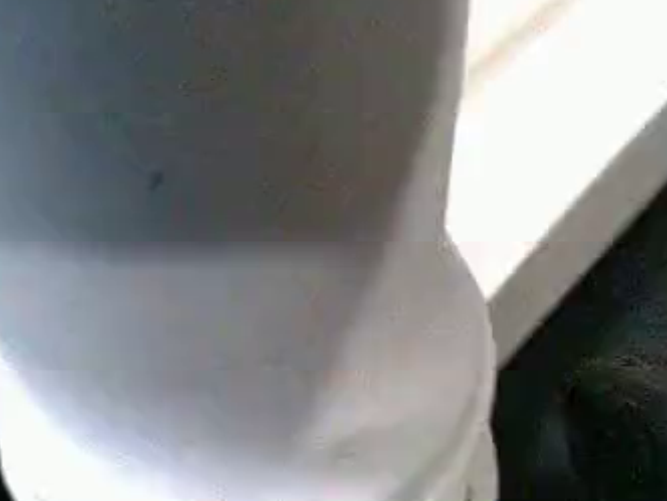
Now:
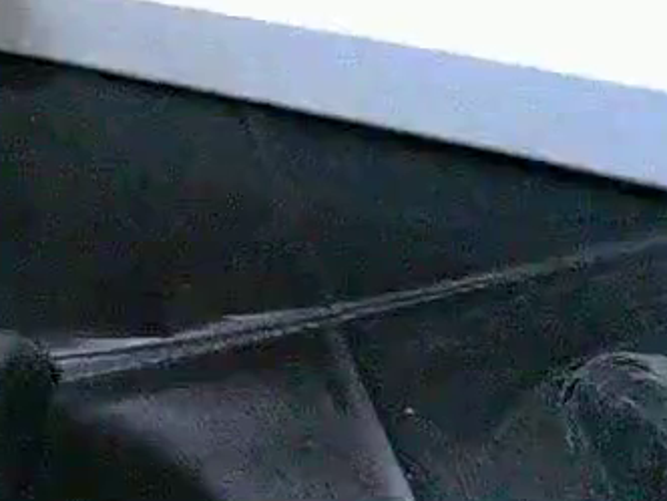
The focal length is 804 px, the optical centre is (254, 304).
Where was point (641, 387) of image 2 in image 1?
on the gripper
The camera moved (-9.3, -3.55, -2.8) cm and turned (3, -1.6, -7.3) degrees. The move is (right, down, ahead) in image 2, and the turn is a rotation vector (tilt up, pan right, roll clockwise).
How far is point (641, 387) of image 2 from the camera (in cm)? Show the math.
Match in image 1: it moves with the camera, so can't triangulate
Estimated depth: about 8.5 cm
